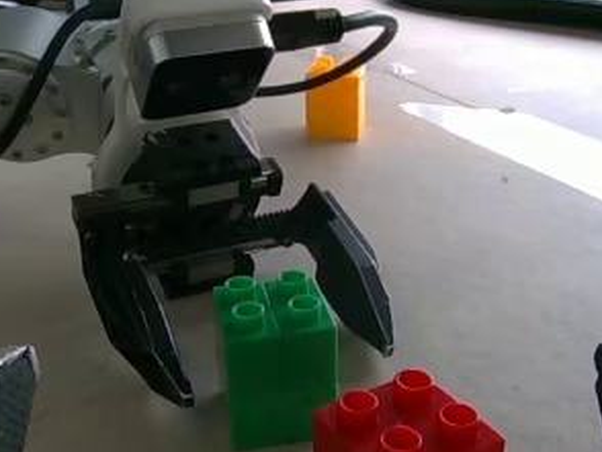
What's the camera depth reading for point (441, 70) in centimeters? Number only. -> 58.6
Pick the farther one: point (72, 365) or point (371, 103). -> point (371, 103)
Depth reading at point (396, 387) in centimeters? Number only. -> 18.5
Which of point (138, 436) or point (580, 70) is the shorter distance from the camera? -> point (138, 436)
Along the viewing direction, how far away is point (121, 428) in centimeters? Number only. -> 23.3
